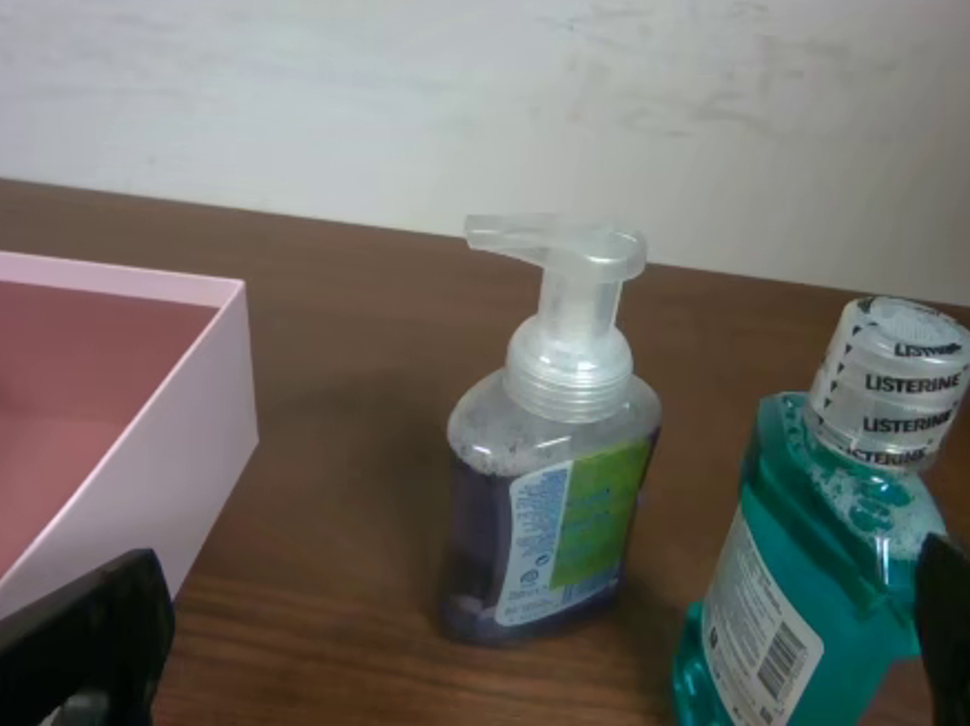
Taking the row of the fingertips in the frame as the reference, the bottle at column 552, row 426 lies above it.
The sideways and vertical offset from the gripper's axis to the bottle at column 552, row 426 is 0.012m to the right and 0.055m down.
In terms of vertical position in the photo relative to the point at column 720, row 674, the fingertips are further up.
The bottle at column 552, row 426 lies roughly 0.138m from the fingertips.
